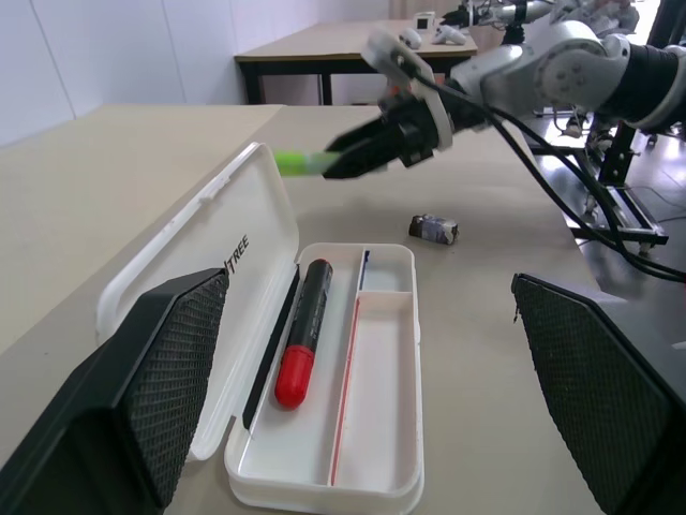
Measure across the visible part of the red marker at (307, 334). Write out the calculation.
Real span ≈ 1.7 cm
Endpoints: (290, 330), (318, 337)
Span in the image = √((318 - 290)² + (337 - 330)²) = 29 px
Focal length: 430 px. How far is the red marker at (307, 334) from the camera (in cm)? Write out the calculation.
Depth = focal length · real span / span in the image = 430 · 1.7 / 29 = 25.2 cm
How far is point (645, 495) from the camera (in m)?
0.061
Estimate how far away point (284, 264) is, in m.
0.312
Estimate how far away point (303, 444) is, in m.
0.211
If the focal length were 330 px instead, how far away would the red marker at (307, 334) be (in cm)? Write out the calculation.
Depth = focal length · real span / span in the image = 330 · 1.7 / 29 = 19.3 cm
